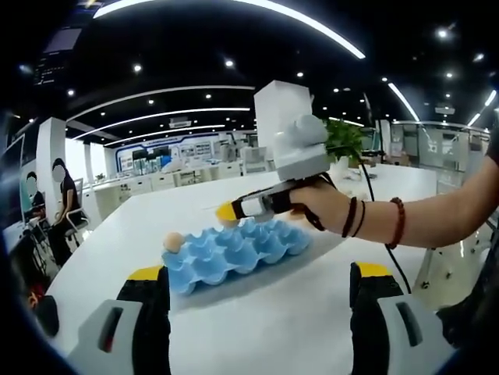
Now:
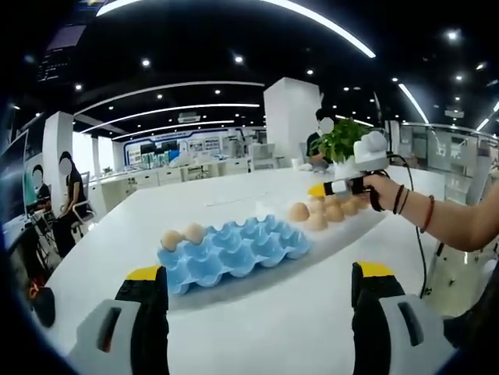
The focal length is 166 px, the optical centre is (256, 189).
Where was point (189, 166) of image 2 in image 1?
[182, 171]
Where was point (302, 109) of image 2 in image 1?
[293, 112]
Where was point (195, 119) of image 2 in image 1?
[186, 124]
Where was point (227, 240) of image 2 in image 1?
[229, 239]
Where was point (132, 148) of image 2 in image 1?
[124, 154]
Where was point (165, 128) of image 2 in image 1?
[157, 134]
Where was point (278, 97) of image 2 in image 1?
[269, 100]
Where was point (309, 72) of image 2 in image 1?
[299, 74]
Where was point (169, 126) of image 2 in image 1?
[160, 132]
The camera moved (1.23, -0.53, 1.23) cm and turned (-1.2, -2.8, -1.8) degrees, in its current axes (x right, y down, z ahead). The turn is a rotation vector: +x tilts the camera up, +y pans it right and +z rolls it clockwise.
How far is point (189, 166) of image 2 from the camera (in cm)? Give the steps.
Same point in image 1: (182, 171)
Lens distortion: too large to triangulate
Depth ≈ 279.1 cm
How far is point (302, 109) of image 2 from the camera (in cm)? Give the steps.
Same point in image 1: (293, 112)
Lens distortion: too large to triangulate
Depth ≈ 346.9 cm
